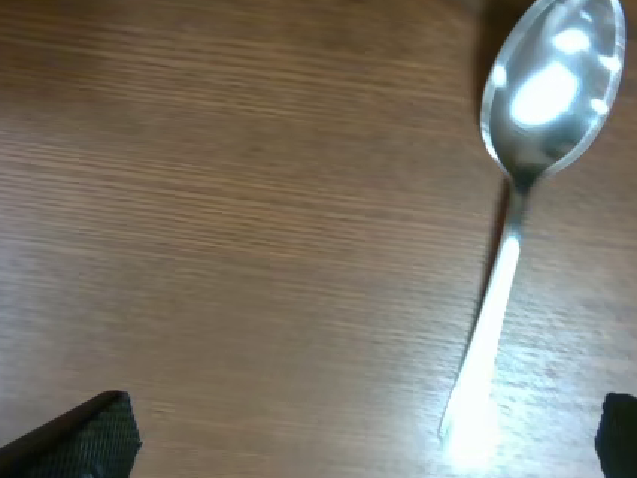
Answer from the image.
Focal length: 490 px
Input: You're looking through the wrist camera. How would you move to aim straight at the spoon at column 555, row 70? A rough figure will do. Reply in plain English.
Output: Needs 59 millimetres right and 56 millimetres up to point at the spoon at column 555, row 70.
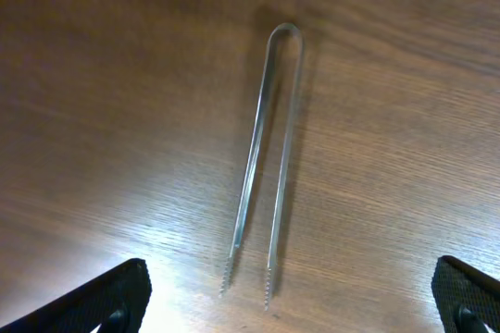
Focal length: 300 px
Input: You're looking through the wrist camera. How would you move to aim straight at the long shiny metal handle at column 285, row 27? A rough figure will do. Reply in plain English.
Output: Needs 5 millimetres left and 68 millimetres up to point at the long shiny metal handle at column 285, row 27.
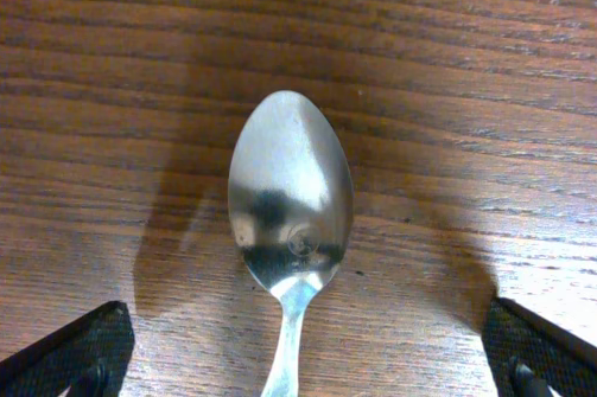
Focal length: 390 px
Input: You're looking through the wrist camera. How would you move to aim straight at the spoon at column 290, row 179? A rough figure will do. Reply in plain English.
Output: Needs 3 millimetres left and 40 millimetres up to point at the spoon at column 290, row 179.
